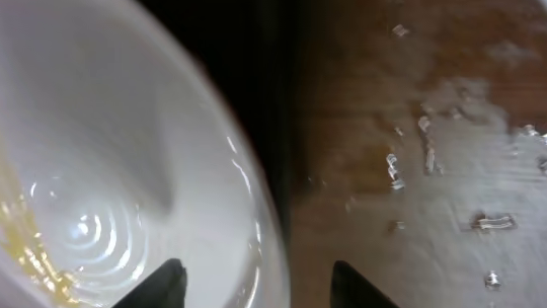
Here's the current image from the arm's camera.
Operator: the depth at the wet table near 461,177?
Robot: Looks like 9.7 centimeters.
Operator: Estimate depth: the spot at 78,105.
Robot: Depth: 10.0 centimeters.
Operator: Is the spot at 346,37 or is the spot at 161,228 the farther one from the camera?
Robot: The spot at 161,228 lies farther out.
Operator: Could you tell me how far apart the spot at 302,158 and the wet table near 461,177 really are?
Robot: Just about 4.6 centimeters.
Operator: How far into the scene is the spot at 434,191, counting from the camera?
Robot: Around 10.1 centimeters.
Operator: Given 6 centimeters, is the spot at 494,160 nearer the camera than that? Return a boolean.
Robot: false
